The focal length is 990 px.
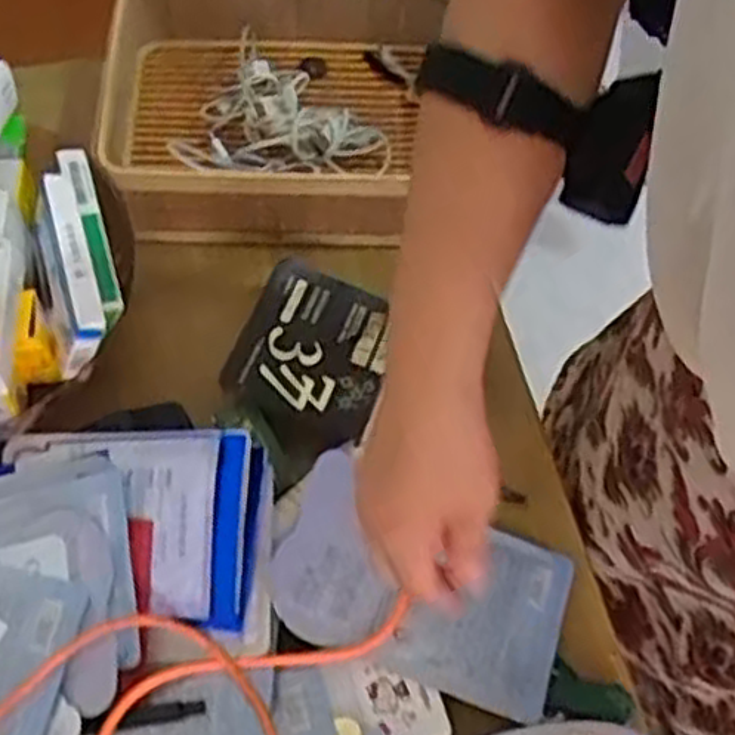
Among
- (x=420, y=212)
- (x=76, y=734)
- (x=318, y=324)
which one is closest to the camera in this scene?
(x=420, y=212)

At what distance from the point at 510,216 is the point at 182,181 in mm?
343

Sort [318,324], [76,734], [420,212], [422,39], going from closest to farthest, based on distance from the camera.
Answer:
[420,212]
[76,734]
[318,324]
[422,39]

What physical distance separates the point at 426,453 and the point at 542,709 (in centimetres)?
24.5

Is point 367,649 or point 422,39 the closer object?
point 367,649

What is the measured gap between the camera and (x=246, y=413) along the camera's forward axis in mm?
690

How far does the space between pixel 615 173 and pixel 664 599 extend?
0.326 m

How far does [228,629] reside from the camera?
60.2 centimetres

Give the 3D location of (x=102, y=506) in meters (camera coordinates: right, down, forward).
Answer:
(-0.163, 0.085, 0.617)

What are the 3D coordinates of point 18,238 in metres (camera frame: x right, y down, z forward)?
(-0.224, -0.083, 0.636)

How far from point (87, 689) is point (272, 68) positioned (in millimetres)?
498

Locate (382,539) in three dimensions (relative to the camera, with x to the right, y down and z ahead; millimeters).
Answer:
(7, 84, 489)

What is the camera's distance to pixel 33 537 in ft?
2.027

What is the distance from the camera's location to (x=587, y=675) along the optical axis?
65.0cm

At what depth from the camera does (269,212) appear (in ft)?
2.452

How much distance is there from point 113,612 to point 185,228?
0.301 meters

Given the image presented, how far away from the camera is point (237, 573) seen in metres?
0.612

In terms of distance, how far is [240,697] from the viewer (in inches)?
23.66

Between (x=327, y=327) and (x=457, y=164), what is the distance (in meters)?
0.299

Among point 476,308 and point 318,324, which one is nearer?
point 476,308

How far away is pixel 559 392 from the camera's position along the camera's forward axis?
1003mm

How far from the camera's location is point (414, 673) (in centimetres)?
62.4
